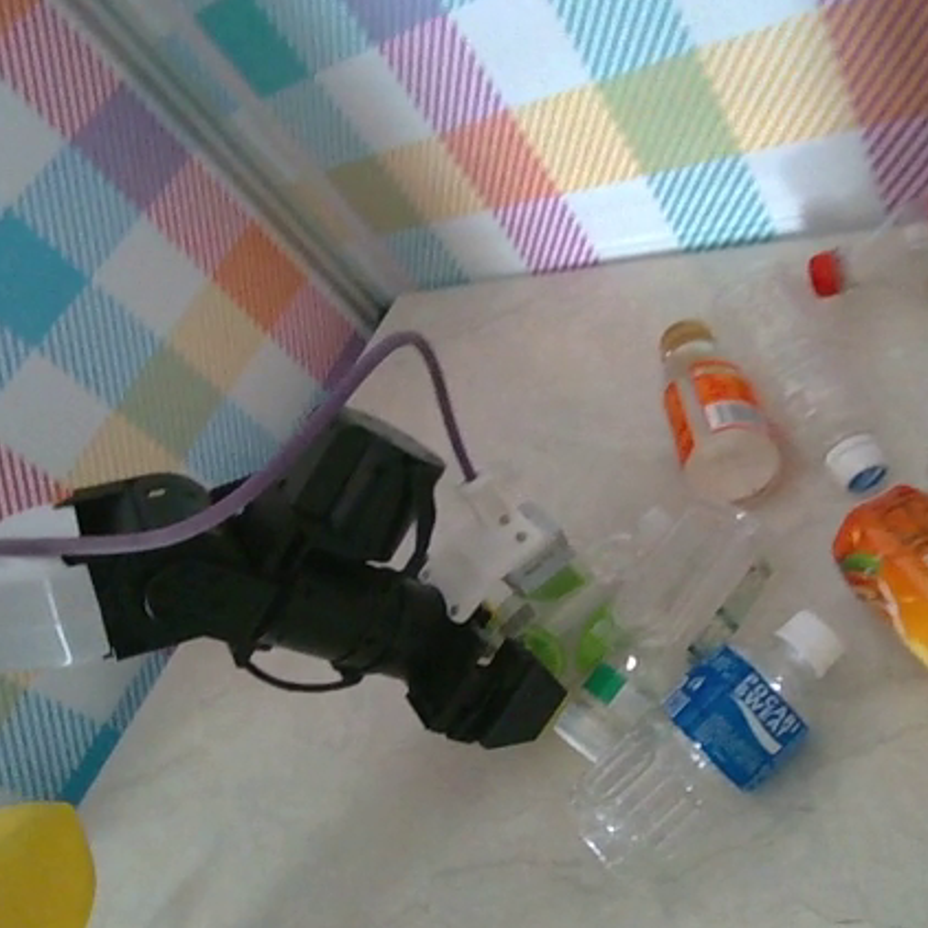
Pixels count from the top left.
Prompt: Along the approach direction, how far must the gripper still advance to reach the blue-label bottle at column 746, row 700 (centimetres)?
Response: About 26.6 centimetres along the axis.

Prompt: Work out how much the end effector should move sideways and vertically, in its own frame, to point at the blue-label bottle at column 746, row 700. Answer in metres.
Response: It's 0.113 metres to the right and 0.189 metres down.

